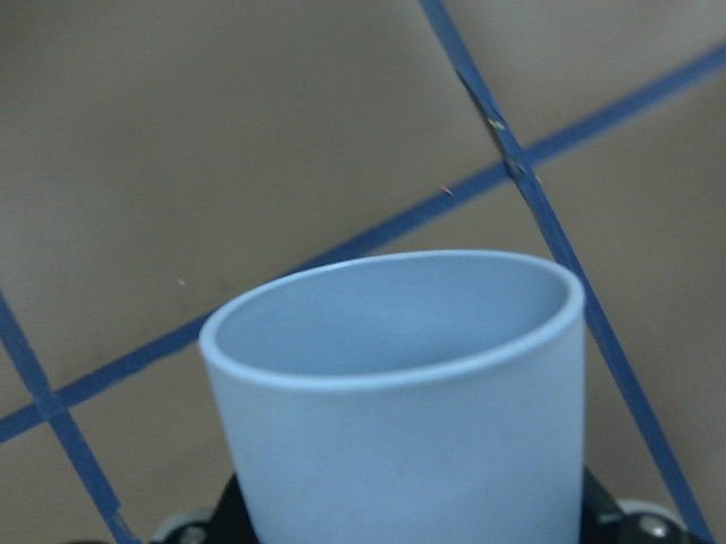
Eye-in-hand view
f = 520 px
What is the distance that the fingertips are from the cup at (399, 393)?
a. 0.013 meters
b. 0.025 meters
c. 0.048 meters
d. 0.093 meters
c. 0.048 meters
